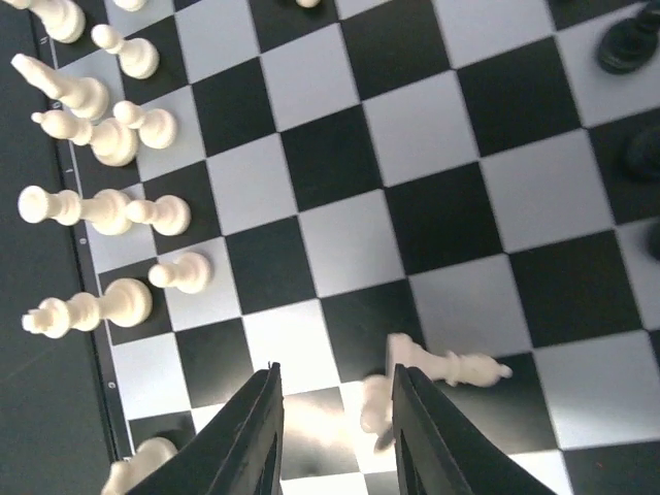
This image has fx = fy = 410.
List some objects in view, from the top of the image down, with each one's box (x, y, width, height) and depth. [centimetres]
black and white chessboard: [40, 0, 620, 495], 13.3 cm
black chess piece: [597, 0, 63, 74], 11.4 cm
white chess piece: [91, 25, 69, 54], 15.9 cm
white chess piece: [10, 54, 99, 66], 16.3 cm
white chess piece: [113, 101, 64, 49], 15.4 cm
white chess piece: [32, 110, 106, 57], 15.9 cm
black chess piece: [624, 126, 36, 54], 11.3 cm
white chess piece: [18, 186, 114, 49], 15.7 cm
white chess piece: [126, 195, 65, 41], 15.2 cm
black chess piece: [648, 222, 12, 39], 11.6 cm
white chess piece: [148, 253, 63, 41], 14.8 cm
white chess piece: [22, 278, 131, 60], 15.5 cm
white chess piece: [101, 437, 76, 58], 15.5 cm

